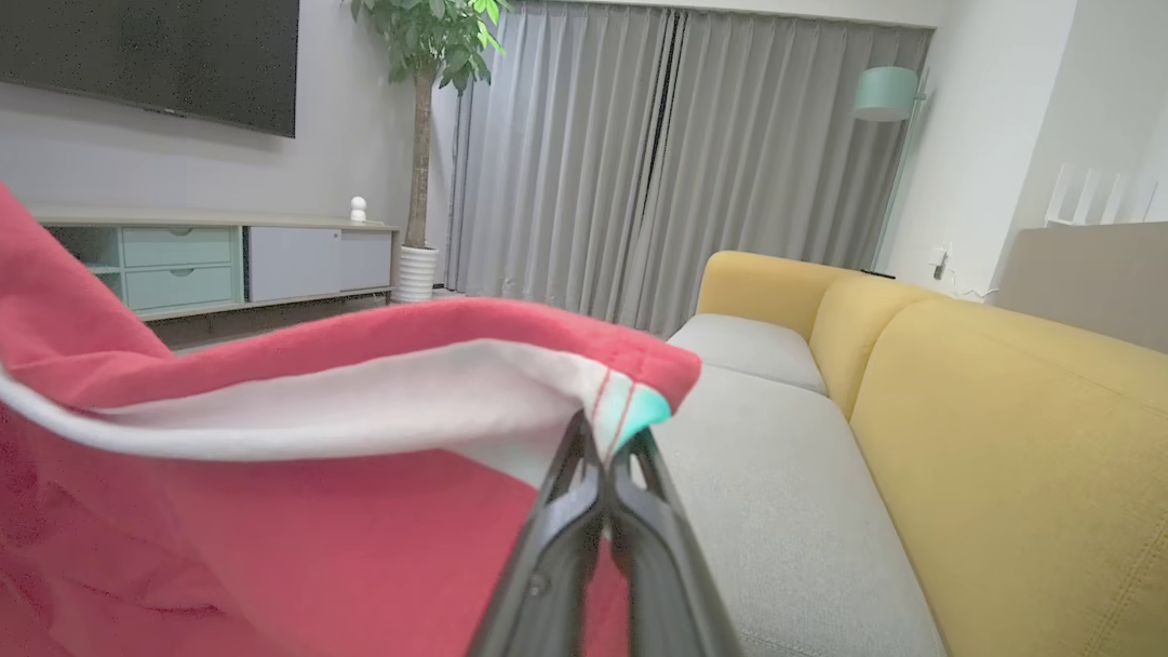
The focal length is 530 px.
Comparing how far the mint-green lamp shade at <887, 90> and the yellow upholstered backrest at <1079, 459> are from the camera, the farther is the mint-green lamp shade.
Side to side, the width of the mint-green lamp shade at <887, 90> is about 0.28 m.
Of the ribbed white pot at <416, 257> and the leafy plant at <431, 14>, the more remote from the camera is the ribbed white pot.
The segment joining the mint-green lamp shade at <887, 90> and the leafy plant at <431, 14> has a length of 2.39 m.
